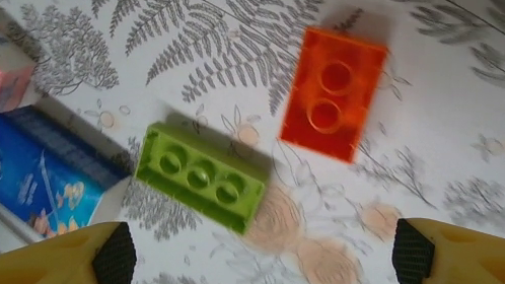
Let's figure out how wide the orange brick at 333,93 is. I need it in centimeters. 3.0
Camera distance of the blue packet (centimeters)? 20.1
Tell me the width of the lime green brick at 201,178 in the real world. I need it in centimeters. 3.3
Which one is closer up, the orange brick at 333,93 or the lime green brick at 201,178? orange brick
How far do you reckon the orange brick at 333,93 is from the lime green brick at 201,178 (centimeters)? 8.3
